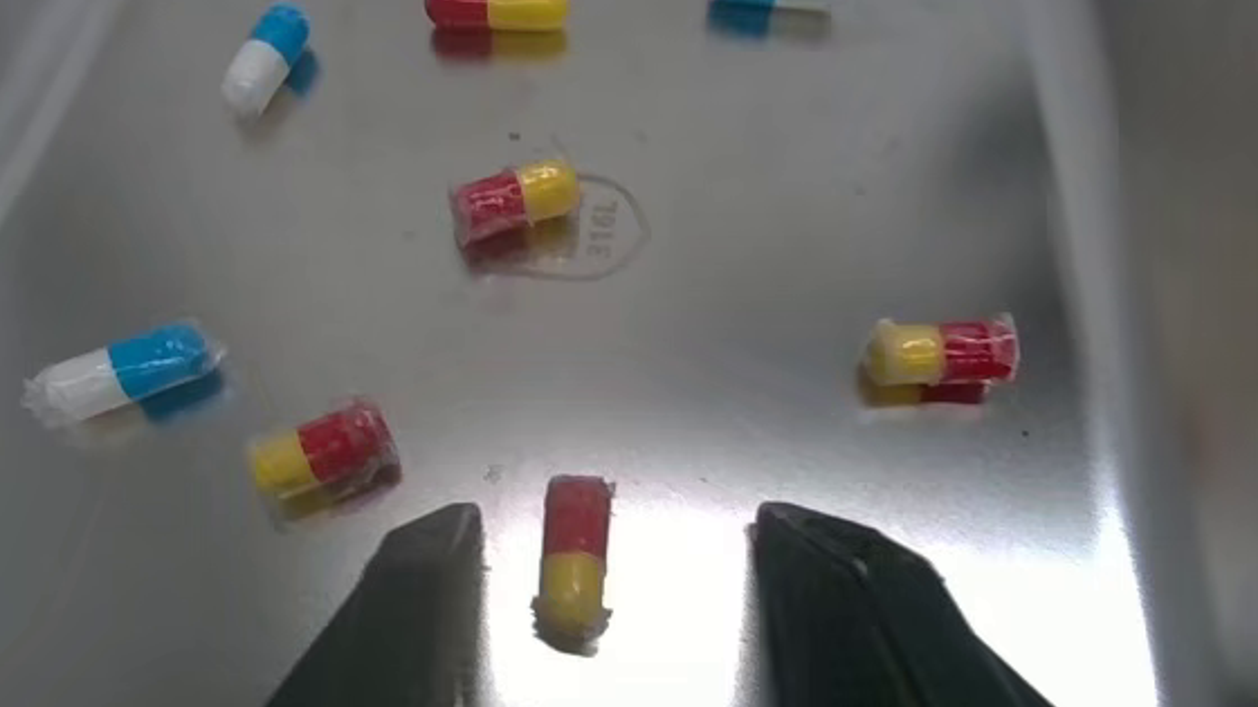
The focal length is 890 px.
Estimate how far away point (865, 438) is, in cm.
10.6
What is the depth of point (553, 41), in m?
0.140
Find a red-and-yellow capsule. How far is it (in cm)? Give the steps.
Position in the image: (457, 3)
Edges: (425, 3), (566, 8)
Apparent size = sqrt((566 - 425)**2 + (8 - 3)**2) = 141 px
Real size ~ 2.2 cm
Depth = focal length * real size / apparent size = 890 * 2.2 / 141 = 13.9 cm
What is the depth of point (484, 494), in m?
0.104
